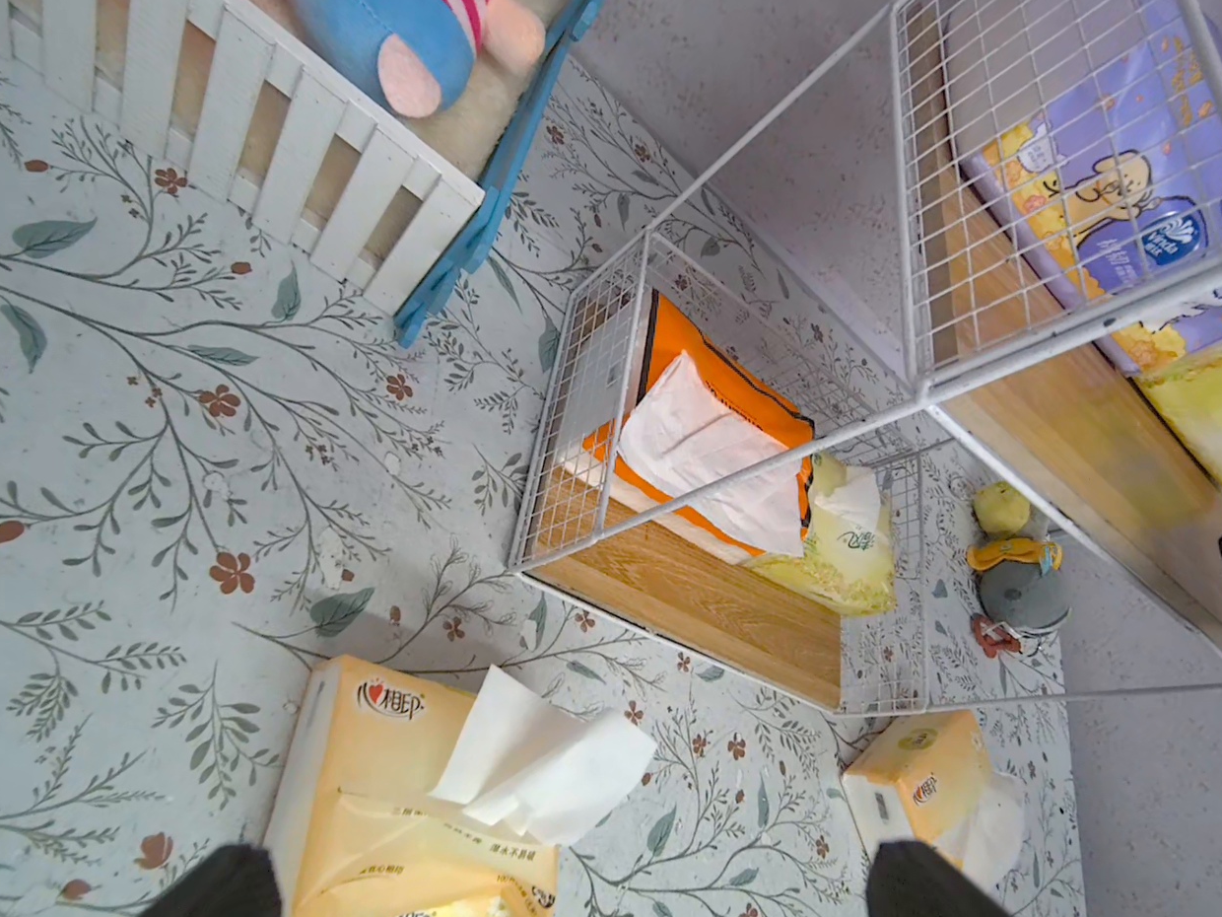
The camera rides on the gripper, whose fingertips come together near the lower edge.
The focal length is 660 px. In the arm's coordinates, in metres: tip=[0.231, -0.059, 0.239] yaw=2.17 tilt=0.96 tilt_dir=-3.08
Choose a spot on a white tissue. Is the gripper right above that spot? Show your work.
White tissue: at (540, 769)
Where the gripper would land: (260, 783)
Error right in the image ≈ 0.085 m
Error up in the image ≈ 0.005 m
Image right, in the arm's axes = (cos(yaw), sin(yaw)) = (cos(2.17), sin(2.17)) = (-0.564, 0.826)
Image up, in the arm's axes = (-sin(yaw), cos(yaw)) = (-0.826, -0.564)
Move = error right × image right + error up × image up = 0.085 × (-0.564, 0.826) + 0.005 × (-0.826, -0.564) = (-0.052, 0.067) m
Goal = tip + move = (0.231, -0.059) + (-0.052, 0.067) = (0.179, 0.008) m
Length of the move = √((-0.052)² + 0.067²) = 0.085 m
Lined up (within 0.02 m)? 0.085 ≥ 0.02, so no
